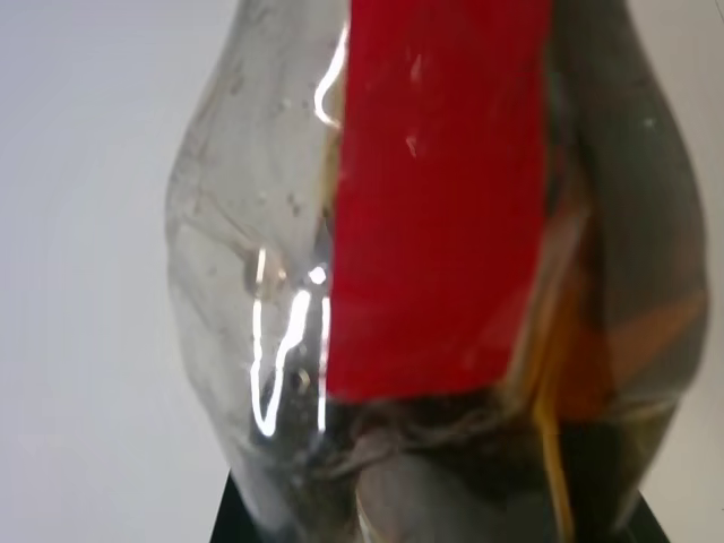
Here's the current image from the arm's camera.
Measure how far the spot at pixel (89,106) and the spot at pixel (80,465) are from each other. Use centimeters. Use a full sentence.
The Euclidean distance from the spot at pixel (89,106) to the spot at pixel (80,465) measures 23.7 centimeters.
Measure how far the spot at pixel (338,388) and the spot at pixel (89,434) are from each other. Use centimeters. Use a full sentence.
The Euclidean distance from the spot at pixel (338,388) to the spot at pixel (89,434) measures 28.7 centimeters.
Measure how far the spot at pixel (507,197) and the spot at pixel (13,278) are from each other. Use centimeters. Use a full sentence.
The Euclidean distance from the spot at pixel (507,197) to the spot at pixel (13,278) measures 32.3 centimeters.
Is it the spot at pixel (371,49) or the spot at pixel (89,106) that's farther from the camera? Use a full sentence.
For the spot at pixel (371,49) versus the spot at pixel (89,106), the deeper object is the spot at pixel (89,106).
